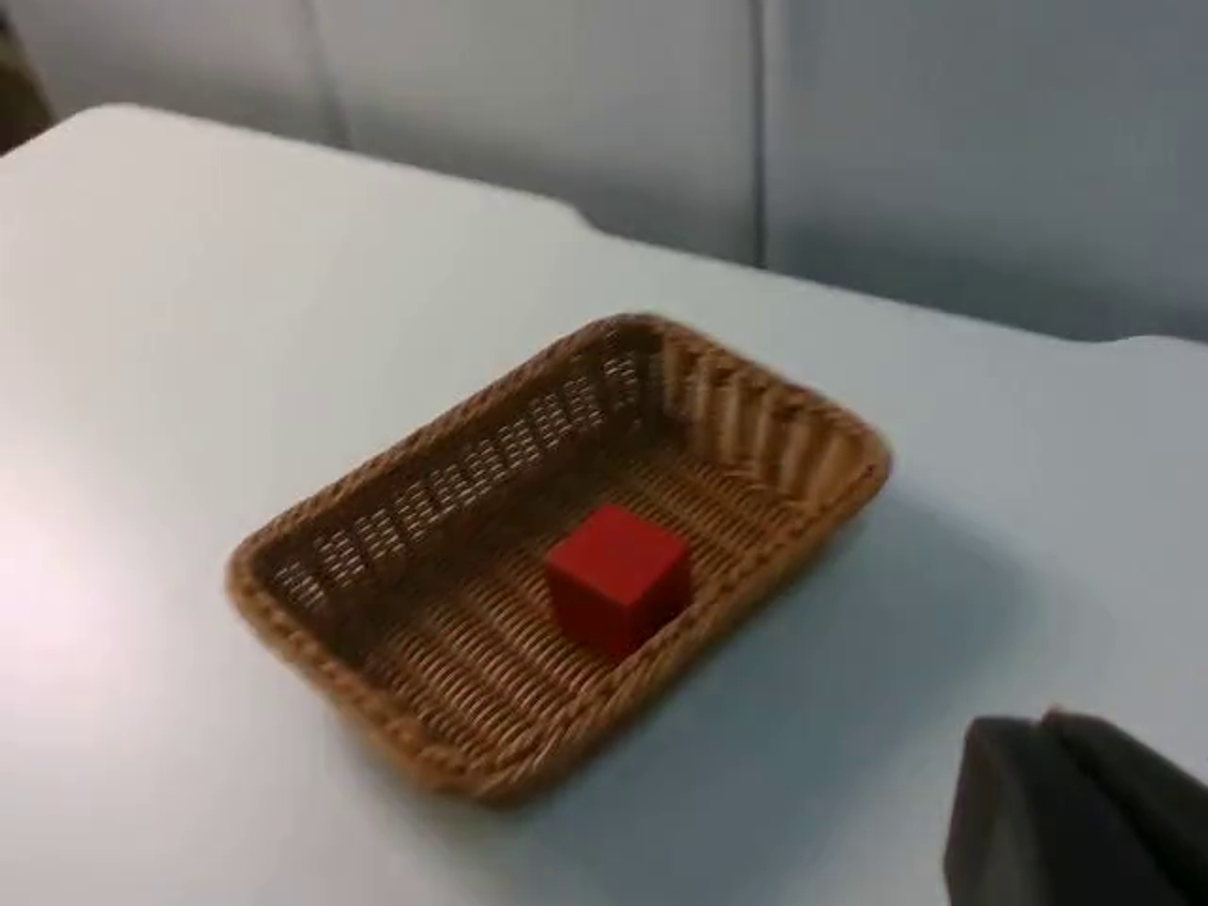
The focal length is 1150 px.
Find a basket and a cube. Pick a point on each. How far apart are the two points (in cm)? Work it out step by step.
Basket: at (436, 472), depth: about 60.1 cm
Cube: at (616, 576), depth: about 51.7 cm
Gap in the image plane: about 10.4 cm
Depth gap = 60.1 - 51.7 = 8.4 cm
Straight-line distance = sqrt(gap in the image plane^2 + depth gap^2) = sqrt(10.4^2 + 8.4^2) = 13.4 cm
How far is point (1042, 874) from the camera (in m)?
0.09
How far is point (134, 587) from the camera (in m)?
0.61
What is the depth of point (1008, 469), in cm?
64.4
